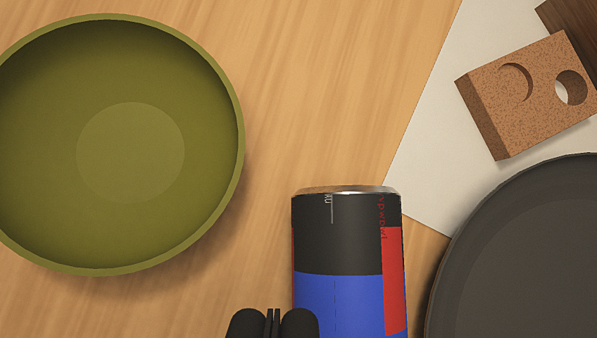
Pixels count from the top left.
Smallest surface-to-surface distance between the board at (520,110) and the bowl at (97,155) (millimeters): 168
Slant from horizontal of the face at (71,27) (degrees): 85
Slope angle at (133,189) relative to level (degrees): 0
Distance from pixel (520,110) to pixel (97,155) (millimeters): 296
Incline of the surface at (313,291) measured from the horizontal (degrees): 49
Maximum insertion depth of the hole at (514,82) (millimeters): 5
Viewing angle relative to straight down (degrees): 12
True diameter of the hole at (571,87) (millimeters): 28
